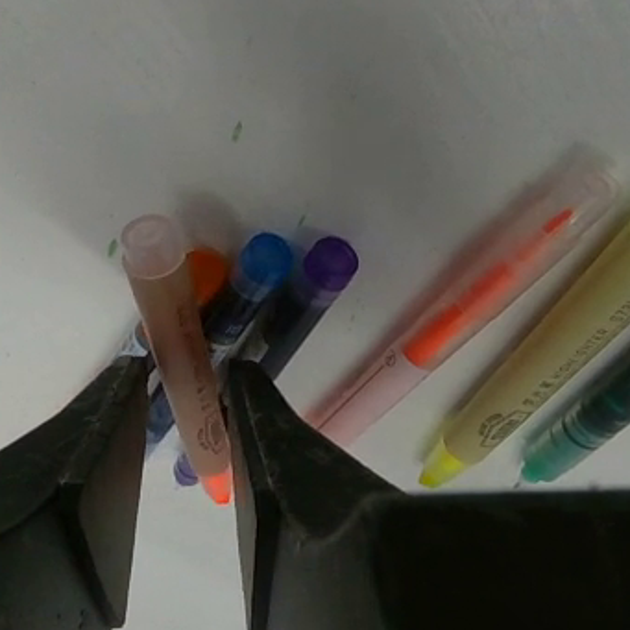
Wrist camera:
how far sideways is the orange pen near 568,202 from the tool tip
Something like 2.4 inches right.
